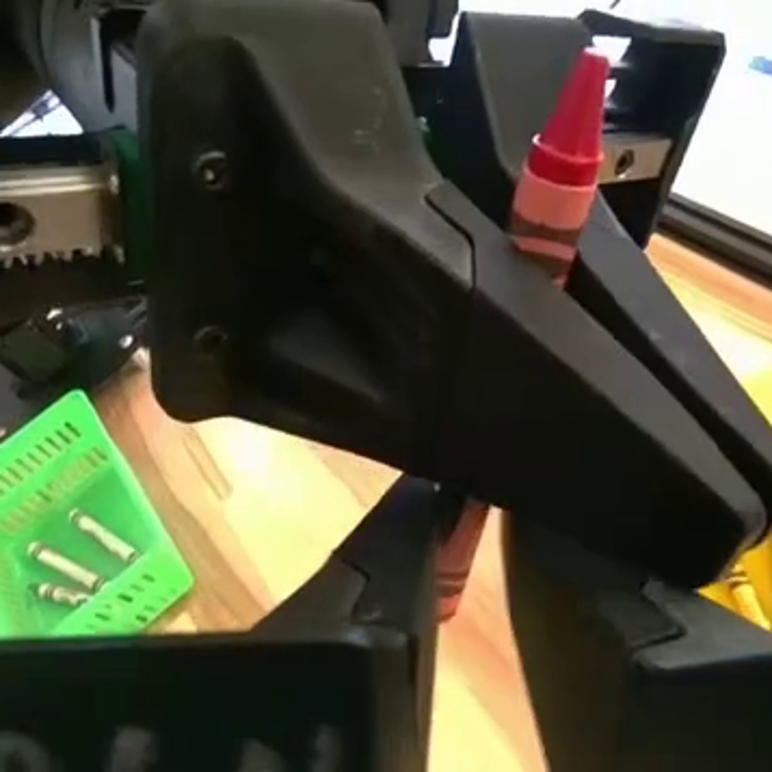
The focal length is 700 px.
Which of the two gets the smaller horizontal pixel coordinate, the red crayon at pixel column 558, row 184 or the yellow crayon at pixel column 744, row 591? the red crayon
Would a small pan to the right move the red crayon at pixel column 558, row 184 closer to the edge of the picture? no
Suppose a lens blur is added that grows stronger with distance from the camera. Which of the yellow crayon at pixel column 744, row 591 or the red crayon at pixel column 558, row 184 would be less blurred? the red crayon
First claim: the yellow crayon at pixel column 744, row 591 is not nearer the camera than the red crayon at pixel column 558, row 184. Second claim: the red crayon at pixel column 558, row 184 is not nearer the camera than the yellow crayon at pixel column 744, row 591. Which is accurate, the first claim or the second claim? the first claim
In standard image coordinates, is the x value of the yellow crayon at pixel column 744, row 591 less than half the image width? no
